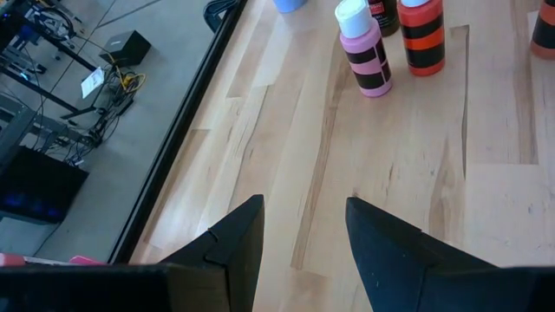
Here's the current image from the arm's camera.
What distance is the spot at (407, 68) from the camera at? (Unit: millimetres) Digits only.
290

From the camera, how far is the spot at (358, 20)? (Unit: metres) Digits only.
0.223

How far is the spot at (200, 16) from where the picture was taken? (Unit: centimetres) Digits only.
271.1

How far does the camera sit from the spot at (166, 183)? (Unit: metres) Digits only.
0.398

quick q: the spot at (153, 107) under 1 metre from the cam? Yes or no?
no

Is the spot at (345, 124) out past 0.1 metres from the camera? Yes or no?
yes

